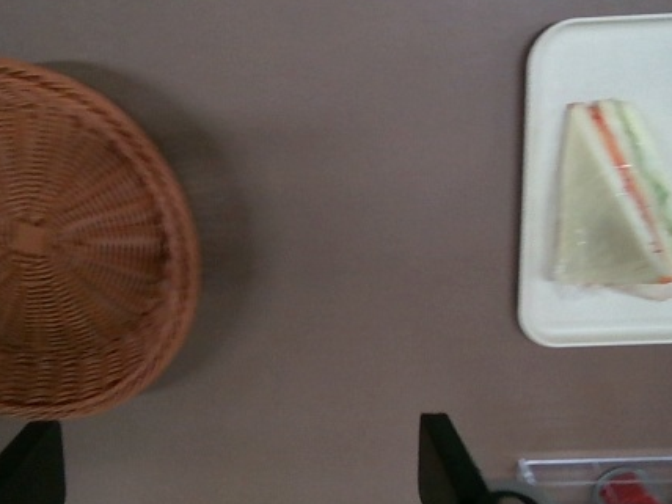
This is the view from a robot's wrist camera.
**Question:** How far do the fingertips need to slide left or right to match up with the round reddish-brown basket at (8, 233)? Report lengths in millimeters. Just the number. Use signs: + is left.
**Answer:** +250

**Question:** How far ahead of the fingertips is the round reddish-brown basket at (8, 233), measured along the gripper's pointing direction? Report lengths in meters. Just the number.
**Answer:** 0.343

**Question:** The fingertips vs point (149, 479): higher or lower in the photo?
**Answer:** higher

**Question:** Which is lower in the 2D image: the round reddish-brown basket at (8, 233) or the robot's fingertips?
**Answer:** the robot's fingertips

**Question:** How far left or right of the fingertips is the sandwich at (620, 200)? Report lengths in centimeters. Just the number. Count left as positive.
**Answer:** -24.5

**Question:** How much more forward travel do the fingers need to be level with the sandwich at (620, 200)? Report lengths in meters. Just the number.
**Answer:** 0.318

